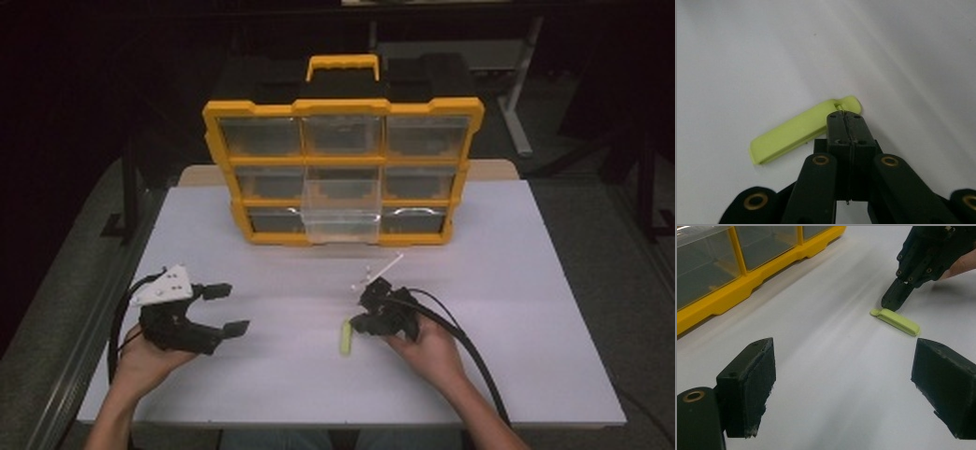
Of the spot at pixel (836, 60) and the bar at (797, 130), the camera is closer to the bar at (797, 130).
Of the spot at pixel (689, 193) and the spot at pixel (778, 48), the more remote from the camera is the spot at pixel (778, 48).
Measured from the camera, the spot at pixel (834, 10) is 14.6 centimetres away.
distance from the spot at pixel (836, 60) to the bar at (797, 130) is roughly 5.5 centimetres
